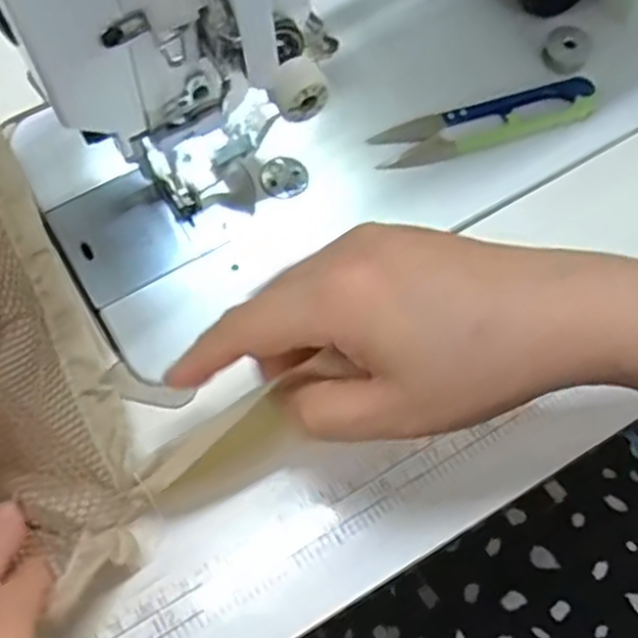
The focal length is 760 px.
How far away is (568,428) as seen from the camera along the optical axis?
318 millimetres

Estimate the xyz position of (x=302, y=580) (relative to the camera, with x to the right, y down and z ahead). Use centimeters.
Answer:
(-0.7, 10.8, 31.0)

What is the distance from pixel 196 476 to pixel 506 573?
9.67 inches

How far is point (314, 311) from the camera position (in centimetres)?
25.3

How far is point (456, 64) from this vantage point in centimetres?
43.9

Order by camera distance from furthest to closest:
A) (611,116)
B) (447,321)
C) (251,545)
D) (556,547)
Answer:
(556,547) → (611,116) → (251,545) → (447,321)

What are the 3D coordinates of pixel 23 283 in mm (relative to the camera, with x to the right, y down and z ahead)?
(-132, -16, 343)

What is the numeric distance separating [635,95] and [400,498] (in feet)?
0.822

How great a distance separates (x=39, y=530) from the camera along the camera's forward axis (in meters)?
0.301

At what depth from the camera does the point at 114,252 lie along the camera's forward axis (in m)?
0.377

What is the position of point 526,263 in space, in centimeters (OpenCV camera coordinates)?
(7.0, -1.9, 25.6)

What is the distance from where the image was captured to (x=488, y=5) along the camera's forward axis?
42.2cm

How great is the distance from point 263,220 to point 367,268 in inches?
5.64

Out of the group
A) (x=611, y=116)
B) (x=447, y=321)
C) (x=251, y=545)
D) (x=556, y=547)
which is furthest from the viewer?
(x=556, y=547)

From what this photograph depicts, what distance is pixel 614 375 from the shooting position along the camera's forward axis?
245 mm

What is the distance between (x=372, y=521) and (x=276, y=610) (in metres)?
0.053

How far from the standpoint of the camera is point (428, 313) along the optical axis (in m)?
0.239

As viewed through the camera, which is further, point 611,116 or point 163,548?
point 611,116

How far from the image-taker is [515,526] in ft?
1.566

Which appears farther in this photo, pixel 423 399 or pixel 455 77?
pixel 455 77

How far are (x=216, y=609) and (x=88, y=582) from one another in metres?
0.055

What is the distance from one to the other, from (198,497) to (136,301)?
4.03 inches

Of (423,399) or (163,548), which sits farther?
(163,548)
